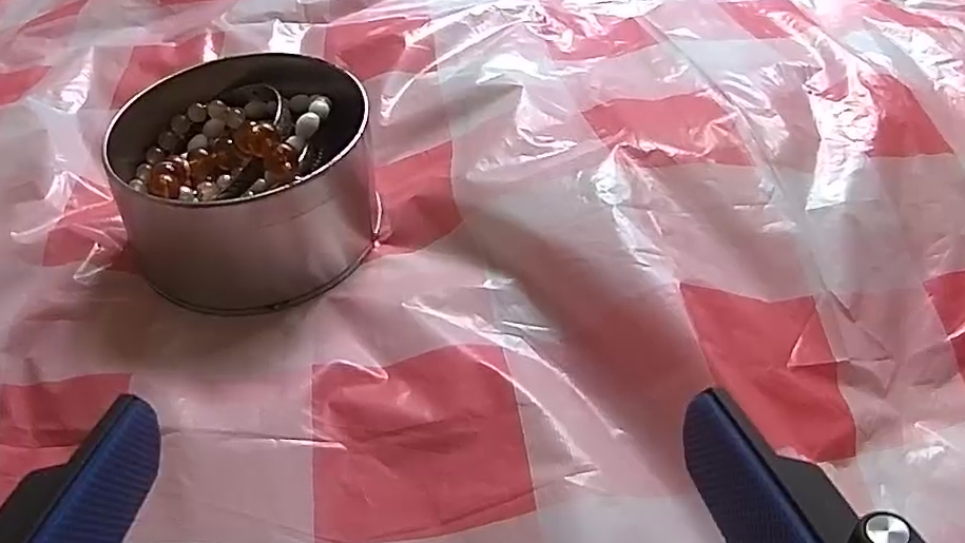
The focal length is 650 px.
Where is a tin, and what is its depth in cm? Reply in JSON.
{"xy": [251, 243], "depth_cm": 19.5}
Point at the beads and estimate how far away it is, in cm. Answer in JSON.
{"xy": [240, 148], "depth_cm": 22.6}
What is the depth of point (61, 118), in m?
0.281
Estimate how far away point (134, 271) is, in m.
0.223
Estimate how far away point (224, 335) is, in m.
0.199
